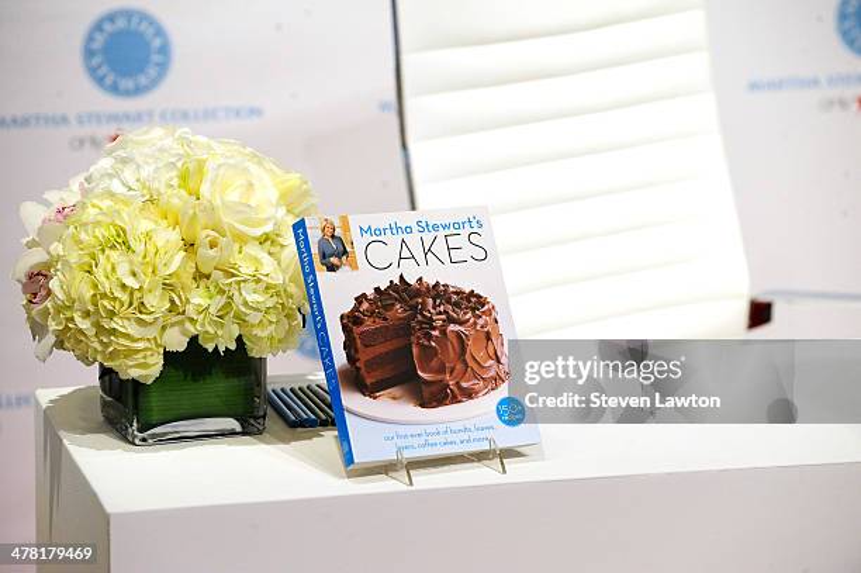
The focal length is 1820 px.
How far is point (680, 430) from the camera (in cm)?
190.7
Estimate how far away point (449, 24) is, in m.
2.647
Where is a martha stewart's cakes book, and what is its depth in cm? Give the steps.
Position in the image: (411, 332)
Endpoints: (374, 217), (450, 454)
Size in pixels = sqrt((450 - 374)^2 + (454 - 217)^2) = 249 px
Real size ≈ 24.5 cm
Depth = focal length * real size / size in pixels = 1820 * 24.5 / 249 = 179.1 cm
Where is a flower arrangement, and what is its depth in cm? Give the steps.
Position in the image: (165, 255)
Endpoints: (21, 286), (314, 210)
Size in pixels = sqrt((314 - 21)^2 + (286 - 210)^2) = 303 px
Real size ≈ 29.7 cm
Depth = focal length * real size / size in pixels = 1820 * 29.7 / 303 = 178.4 cm
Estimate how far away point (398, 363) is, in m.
1.789
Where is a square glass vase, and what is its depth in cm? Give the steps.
Position in the image: (189, 397)
Endpoints: (101, 410), (265, 386)
Size in pixels = sqrt((265 - 101)^2 + (410 - 386)^2) = 166 px
Real size ≈ 16.7 cm
Depth = focal length * real size / size in pixels = 1820 * 16.7 / 166 = 183.1 cm
